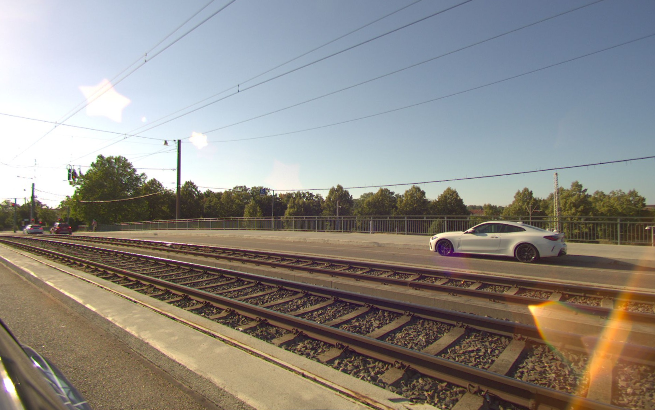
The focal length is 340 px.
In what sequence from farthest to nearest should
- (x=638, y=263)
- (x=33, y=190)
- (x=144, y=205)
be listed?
(x=33, y=190) → (x=144, y=205) → (x=638, y=263)

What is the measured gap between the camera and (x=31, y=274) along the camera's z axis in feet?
24.3

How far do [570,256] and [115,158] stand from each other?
74.2 m

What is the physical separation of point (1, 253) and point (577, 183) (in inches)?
3343

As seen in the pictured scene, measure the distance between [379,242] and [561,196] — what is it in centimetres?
6942

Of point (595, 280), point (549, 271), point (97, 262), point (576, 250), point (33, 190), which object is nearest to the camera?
point (595, 280)

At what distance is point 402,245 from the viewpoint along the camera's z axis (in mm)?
16916

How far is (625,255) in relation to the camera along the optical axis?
11.7m

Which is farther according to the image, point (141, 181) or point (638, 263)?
point (141, 181)

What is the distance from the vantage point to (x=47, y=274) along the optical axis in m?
7.37

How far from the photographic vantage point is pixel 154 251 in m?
13.3

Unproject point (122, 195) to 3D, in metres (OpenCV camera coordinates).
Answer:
(-39.48, -1.58, 67.14)

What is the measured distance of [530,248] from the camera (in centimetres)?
1153

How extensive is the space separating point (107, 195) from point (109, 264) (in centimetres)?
6281

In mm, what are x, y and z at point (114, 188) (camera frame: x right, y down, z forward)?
(-38870, -2752, 63665)

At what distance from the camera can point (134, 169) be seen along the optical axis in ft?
231

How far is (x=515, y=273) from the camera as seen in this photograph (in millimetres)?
9011

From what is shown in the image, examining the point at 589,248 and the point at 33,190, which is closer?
the point at 589,248

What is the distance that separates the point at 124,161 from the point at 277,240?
5714cm

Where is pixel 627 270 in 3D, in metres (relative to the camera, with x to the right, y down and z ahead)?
(8.72, 1.85, 9.74)

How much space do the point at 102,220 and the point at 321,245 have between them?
5766 centimetres

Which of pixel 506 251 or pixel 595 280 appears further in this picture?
pixel 506 251

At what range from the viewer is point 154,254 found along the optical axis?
1142 centimetres
